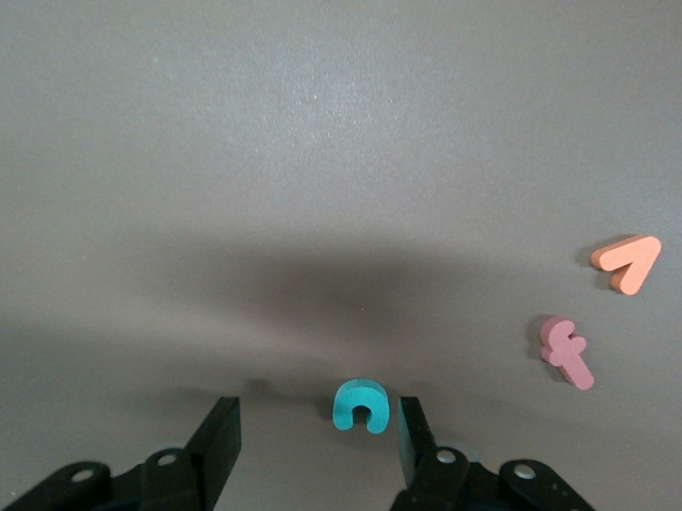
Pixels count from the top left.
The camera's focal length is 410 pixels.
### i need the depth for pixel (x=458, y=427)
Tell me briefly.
The camera sees pixel (x=458, y=427) at a depth of 18.5 cm.

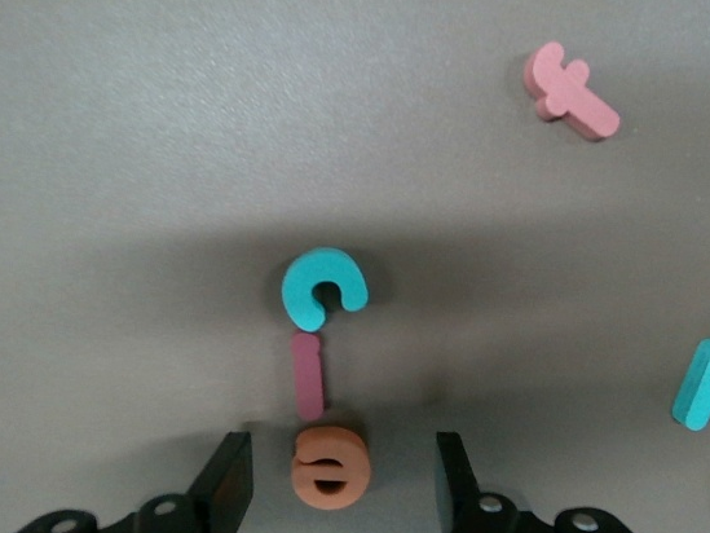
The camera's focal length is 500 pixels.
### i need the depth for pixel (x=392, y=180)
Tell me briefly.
The camera sees pixel (x=392, y=180) at a depth of 14.9 cm.

